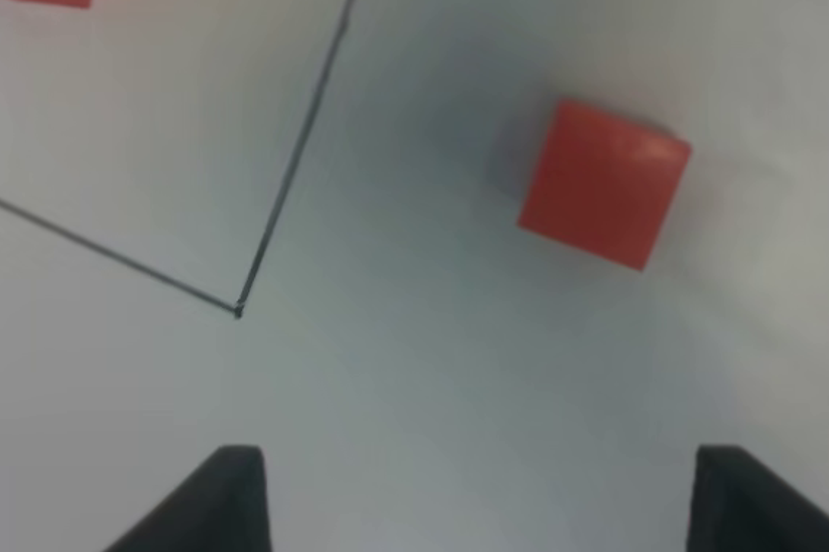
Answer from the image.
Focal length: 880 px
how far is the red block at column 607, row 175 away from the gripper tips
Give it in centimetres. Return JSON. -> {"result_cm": 15.1}
